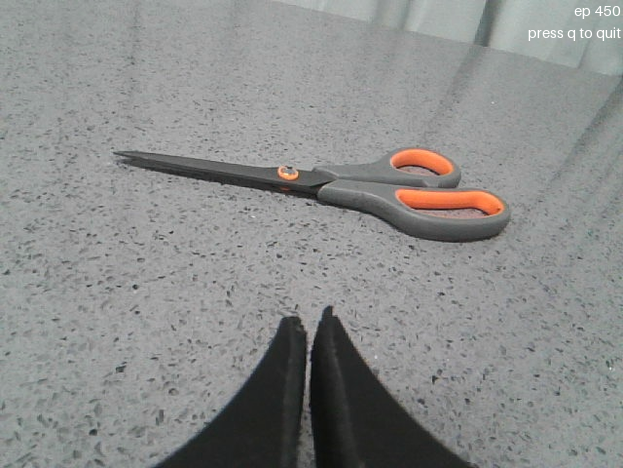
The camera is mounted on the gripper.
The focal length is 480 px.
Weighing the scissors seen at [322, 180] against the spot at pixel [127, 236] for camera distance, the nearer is the spot at pixel [127, 236].
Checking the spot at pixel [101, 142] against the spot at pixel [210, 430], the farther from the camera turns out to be the spot at pixel [101, 142].
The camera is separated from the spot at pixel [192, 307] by one hundred seventy-four millimetres.
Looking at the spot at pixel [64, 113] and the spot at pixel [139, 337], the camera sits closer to the spot at pixel [139, 337].
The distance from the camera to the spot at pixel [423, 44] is five hundred fifty-one millimetres.
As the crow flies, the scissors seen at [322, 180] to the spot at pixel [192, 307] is one hundred three millimetres.
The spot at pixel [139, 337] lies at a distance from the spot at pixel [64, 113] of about one hundred fifty-nine millimetres.
